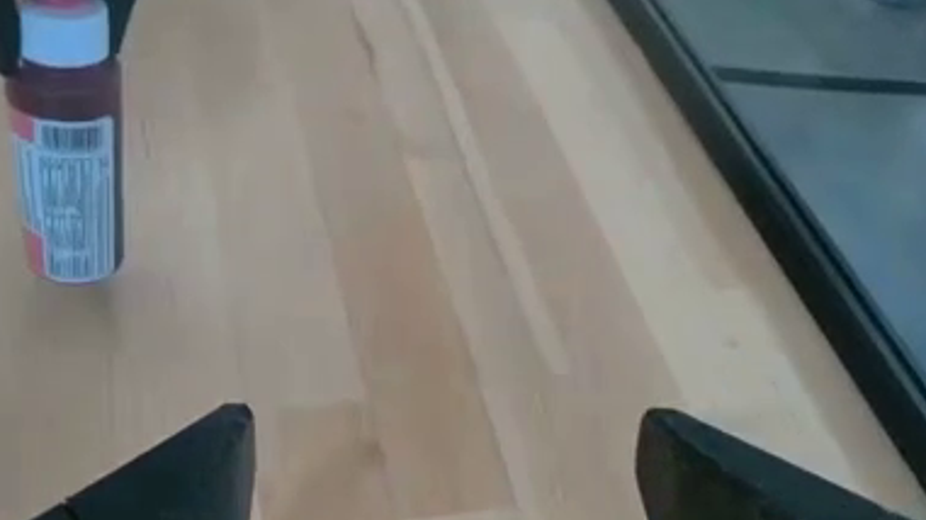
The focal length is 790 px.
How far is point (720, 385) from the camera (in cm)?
35.6
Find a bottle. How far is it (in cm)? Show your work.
Pixel: (61, 91)
Endpoints: (9, 100), (118, 91)
Span in pixels = √((118 - 9)² + (100 - 91)²) = 109 px
Actual span ≈ 3.2 cm
Distance = focal length · actual span / span in pixels = 790 · 3.2 / 109 = 23.2 cm
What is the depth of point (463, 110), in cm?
43.3
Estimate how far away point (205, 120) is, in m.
0.376
